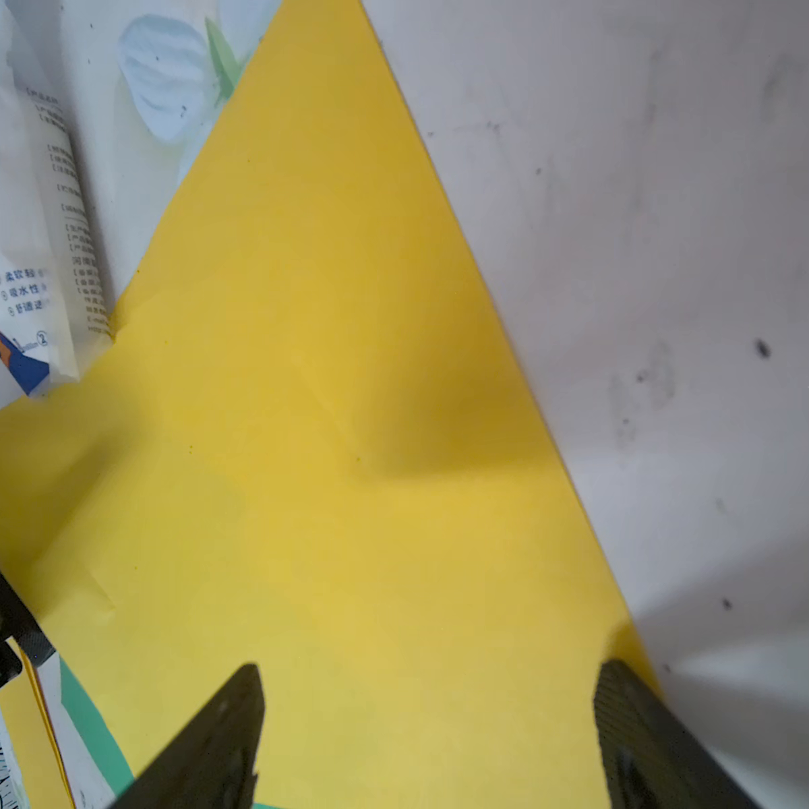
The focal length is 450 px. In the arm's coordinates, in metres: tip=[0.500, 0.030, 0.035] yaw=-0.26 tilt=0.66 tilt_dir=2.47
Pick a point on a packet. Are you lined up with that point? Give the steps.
Packet: pixel (5, 211)
Going straight down, the gripper lands at: (499, 608)
Error right in the picture ~ -0.209 m
Error up in the picture ~ 0.109 m
Picture right, in the arm's axes = (cos(yaw), sin(yaw)) = (cos(-0.26), sin(-0.26)) = (0.966, -0.257)
Picture up, in the arm's axes = (-sin(yaw), cos(yaw)) = (0.257, 0.966)
Move = error right * picture right + error up * picture up = -0.209 * (0.966, -0.257) + 0.109 * (0.257, 0.966) = (-0.174, 0.159) m
Goal = tip + move = (0.500, 0.030) + (-0.174, 0.159) = (0.326, 0.189) m
Distance to move = sqrt((-0.174)**2 + 0.159**2) = 0.236 m
Lined up (within 0.02 m)? 0.236 >= 0.02, so no
